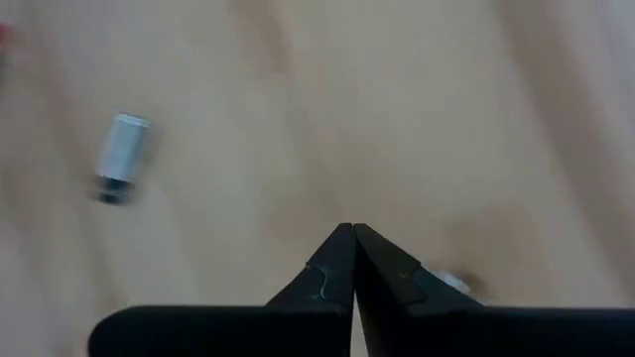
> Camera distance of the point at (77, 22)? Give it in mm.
Estimated at 181 millimeters.
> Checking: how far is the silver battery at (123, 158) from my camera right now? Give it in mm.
Roughly 178 millimeters from the viewpoint.
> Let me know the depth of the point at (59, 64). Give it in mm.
Depth: 182 millimeters.
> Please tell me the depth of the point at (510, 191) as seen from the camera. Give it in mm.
About 170 millimeters from the camera.
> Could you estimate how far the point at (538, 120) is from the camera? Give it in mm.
That's 169 millimeters.
